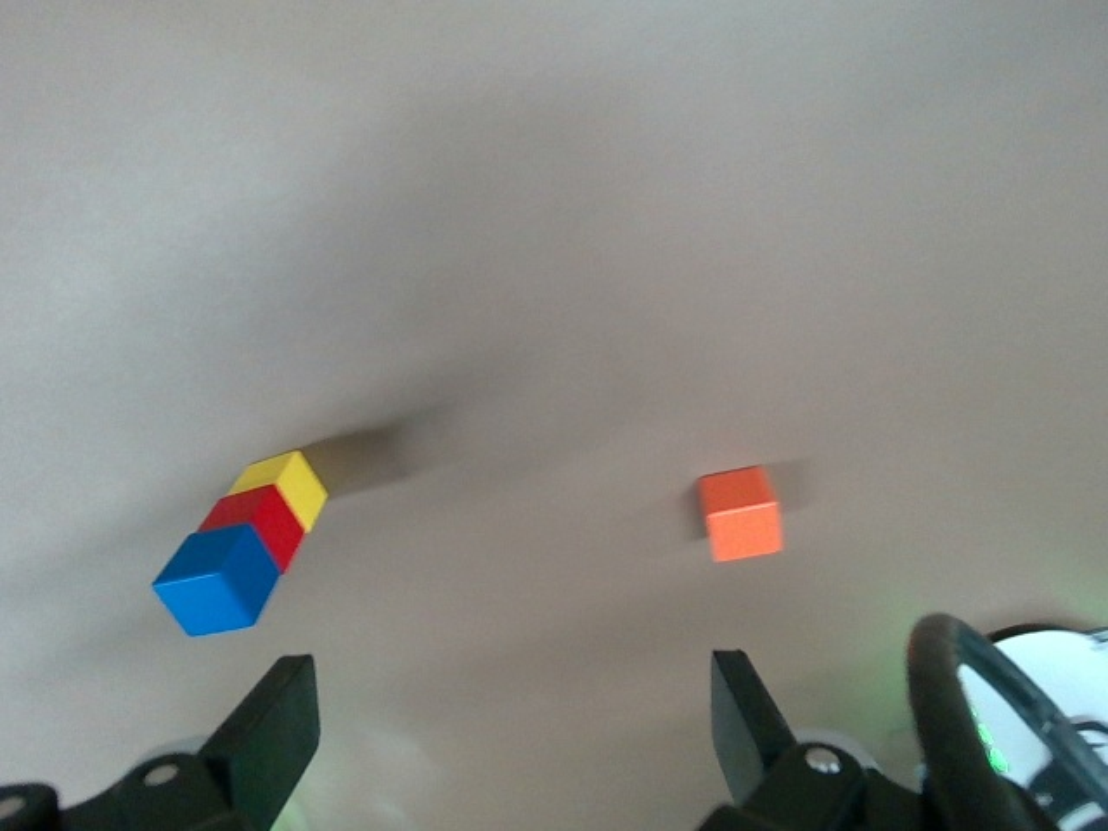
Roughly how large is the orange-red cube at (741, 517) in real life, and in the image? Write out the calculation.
Real size ≈ 6.7 cm
Edges: (733, 471), (748, 557)
Size in the image = √((748 − 733)² + (557 − 471)²) = 87 px
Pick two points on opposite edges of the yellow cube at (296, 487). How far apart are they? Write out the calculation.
Real size ≈ 6.3 cm
Edges: (250, 466), (324, 501)
Size in the image = √((324 − 250)² + (501 − 466)²) = 82 px
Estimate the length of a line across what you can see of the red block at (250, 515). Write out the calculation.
Real size ≈ 6.5 cm
Edges: (219, 499), (300, 540)
Size in the image = √((300 − 219)² + (540 − 499)²) = 91 px
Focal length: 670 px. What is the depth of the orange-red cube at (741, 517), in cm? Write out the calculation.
Depth = focal length × real size / size in the image = 670 × 6.7 / 87 = 51.6 cm
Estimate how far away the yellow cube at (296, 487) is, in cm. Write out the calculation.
Depth = focal length × real size / size in the image = 670 × 6.3 / 82 = 51.5 cm
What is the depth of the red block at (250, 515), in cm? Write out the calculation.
Depth = focal length × real size / size in the image = 670 × 6.5 / 91 = 47.9 cm
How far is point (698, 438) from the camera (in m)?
0.525
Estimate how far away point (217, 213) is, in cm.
44.1
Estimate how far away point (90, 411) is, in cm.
52.1
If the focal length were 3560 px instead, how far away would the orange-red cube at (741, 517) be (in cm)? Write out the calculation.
Depth = focal length × real size / size in the image = 3560 × 6.7 / 87 = 274.2 cm
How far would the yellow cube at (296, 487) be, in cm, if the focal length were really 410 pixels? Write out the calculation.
Depth = focal length × real size / size in the image = 410 × 6.3 / 82 = 31.5 cm
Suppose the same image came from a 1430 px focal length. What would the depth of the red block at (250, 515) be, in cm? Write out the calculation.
Depth = focal length × real size / size in the image = 1430 × 6.5 / 91 = 102.1 cm
